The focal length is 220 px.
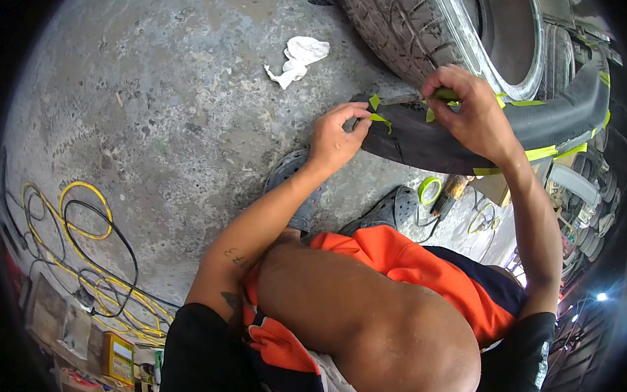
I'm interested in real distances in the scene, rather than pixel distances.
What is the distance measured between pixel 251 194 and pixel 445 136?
37.0cm

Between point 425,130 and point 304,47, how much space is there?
0.246 metres

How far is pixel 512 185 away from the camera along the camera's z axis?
17.2 centimetres

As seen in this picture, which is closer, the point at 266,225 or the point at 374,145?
the point at 266,225

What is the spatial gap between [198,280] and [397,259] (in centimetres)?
30.5

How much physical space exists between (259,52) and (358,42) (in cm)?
18.9

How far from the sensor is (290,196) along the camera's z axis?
325 millimetres

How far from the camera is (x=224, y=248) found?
0.917 ft

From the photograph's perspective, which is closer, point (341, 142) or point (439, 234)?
point (341, 142)

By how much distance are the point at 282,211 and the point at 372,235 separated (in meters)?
0.161

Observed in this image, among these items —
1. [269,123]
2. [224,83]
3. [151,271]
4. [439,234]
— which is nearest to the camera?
[224,83]

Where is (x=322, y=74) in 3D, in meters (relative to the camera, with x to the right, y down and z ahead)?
(0.013, -0.226, 0.355)

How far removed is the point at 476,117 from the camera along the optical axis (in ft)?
0.540

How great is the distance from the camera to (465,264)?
0.863ft

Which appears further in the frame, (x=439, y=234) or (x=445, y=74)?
(x=439, y=234)

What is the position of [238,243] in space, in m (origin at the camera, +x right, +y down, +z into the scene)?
(-0.107, 0.068, 0.290)

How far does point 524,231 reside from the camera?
0.606 ft

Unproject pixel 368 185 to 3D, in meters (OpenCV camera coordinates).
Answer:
(0.137, -0.026, 0.525)

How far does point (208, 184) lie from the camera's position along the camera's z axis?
1.283 ft

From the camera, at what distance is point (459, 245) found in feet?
3.138

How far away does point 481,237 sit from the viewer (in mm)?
1063

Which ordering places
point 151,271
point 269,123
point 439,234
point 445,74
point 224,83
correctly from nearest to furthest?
point 445,74, point 224,83, point 269,123, point 151,271, point 439,234

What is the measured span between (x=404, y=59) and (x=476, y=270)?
34.8 cm
